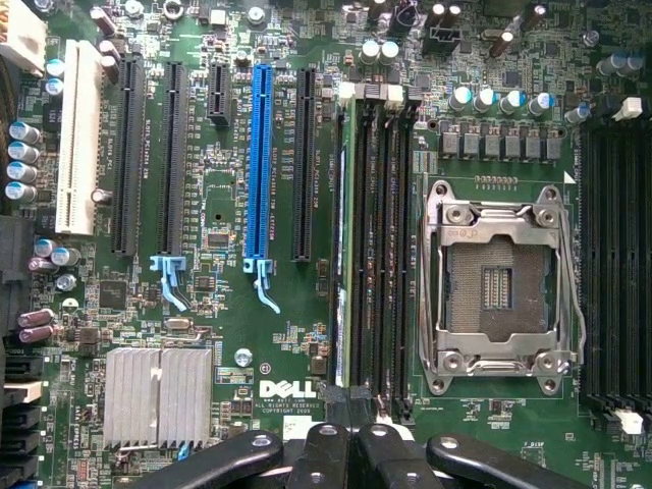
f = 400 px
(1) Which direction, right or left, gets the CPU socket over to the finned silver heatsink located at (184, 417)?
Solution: left
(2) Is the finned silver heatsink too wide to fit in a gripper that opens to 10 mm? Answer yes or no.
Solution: yes
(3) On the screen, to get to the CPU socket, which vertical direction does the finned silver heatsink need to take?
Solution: up
